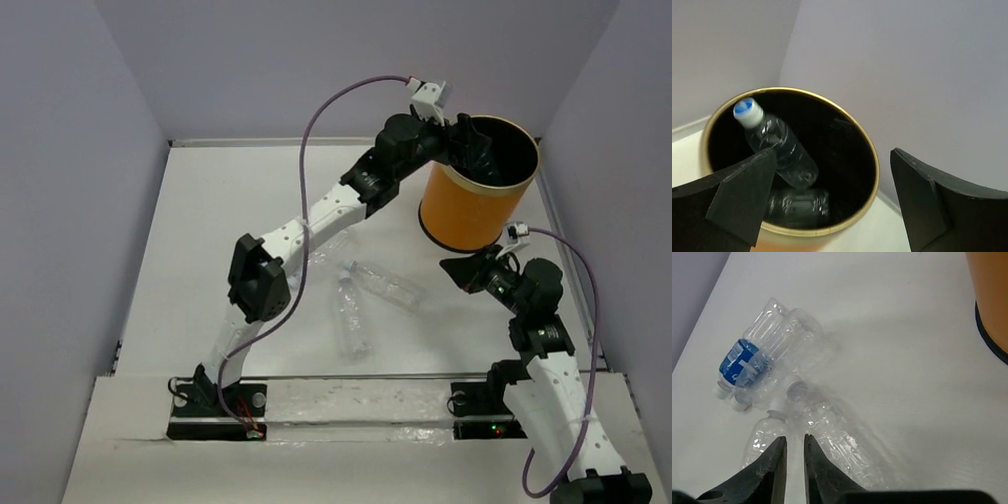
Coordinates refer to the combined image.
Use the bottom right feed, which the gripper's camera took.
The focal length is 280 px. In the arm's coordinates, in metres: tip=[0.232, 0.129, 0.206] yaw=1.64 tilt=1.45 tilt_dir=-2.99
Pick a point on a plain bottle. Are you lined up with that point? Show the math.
Plain bottle: at (790, 327)
Going straight down, the gripper lands at: (914, 501)
Error right in the image: about -0.098 m
Error up in the image: about 0.238 m
Image right, in the arm's axes = (cos(yaw), sin(yaw)) = (cos(1.64), sin(1.64)) = (-0.069, 0.998)
Image up, in the arm's axes = (-sin(yaw), cos(yaw)) = (-0.998, -0.069)
Move = error right * image right + error up * image up = -0.098 * (-0.069, 0.998) + 0.238 * (-0.998, -0.069) = (-0.231, -0.114) m
Target = tip + move = (0.232, 0.129) + (-0.231, -0.114) = (0.001, 0.015) m
Distance to move = sqrt((-0.231)^2 + (-0.114)^2) = 0.258 m
Lined up (within 0.02 m)? 0.258 >= 0.02, so no
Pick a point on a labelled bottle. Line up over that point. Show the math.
Labelled bottle: at (744, 363)
Going straight down, the gripper lands at: (914, 501)
Error right in the image: about -0.222 m
Error up in the image: about 0.255 m
Image right, in the arm's axes = (cos(yaw), sin(yaw)) = (cos(1.64), sin(1.64)) = (-0.069, 0.998)
Image up, in the arm's axes = (-sin(yaw), cos(yaw)) = (-0.998, -0.069)
Move = error right * image right + error up * image up = -0.222 * (-0.069, 0.998) + 0.255 * (-0.998, -0.069) = (-0.239, -0.239) m
Target = tip + move = (0.232, 0.129) + (-0.239, -0.239) = (-0.007, -0.110) m
Distance to move = sqrt((-0.239)^2 + (-0.239)^2) = 0.338 m
Lined up before moving (within 0.02 m)? 0.338 >= 0.02, so no
